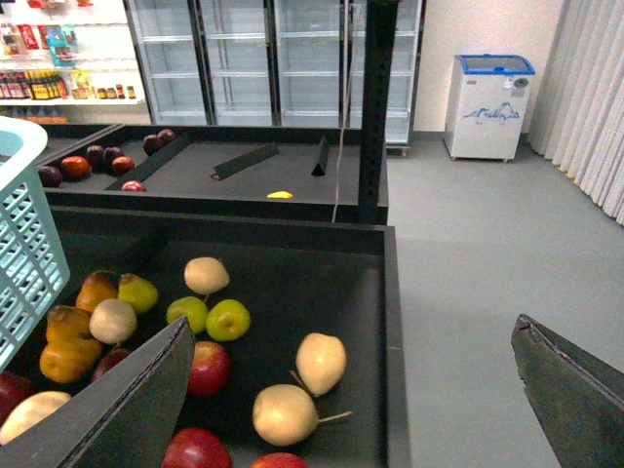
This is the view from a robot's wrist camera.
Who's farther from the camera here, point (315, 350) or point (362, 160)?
Point (362, 160).
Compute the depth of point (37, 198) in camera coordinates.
37.7cm.
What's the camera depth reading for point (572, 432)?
7.9cm.
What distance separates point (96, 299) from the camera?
65.7cm.
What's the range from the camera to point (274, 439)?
48.1cm.
